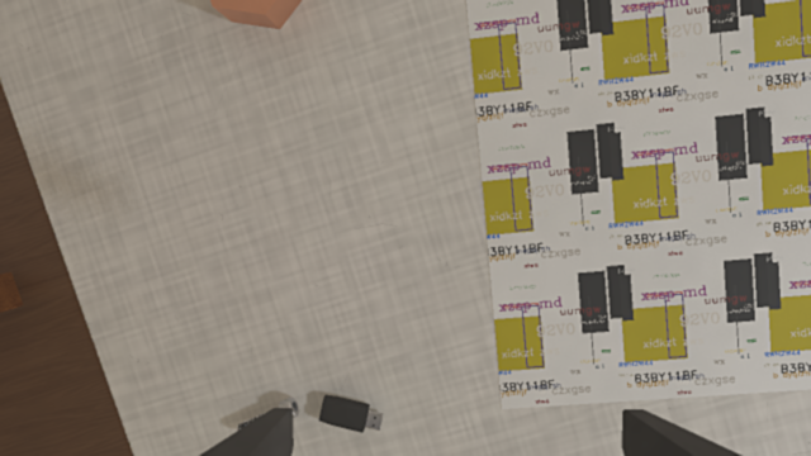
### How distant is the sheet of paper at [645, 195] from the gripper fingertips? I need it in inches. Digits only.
6.1

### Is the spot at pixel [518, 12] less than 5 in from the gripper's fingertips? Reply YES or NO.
NO

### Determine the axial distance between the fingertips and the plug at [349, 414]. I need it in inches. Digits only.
4.6

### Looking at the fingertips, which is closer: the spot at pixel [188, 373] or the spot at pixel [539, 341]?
spot at pixel [539, 341]

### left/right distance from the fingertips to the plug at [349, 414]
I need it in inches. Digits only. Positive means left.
+1.6

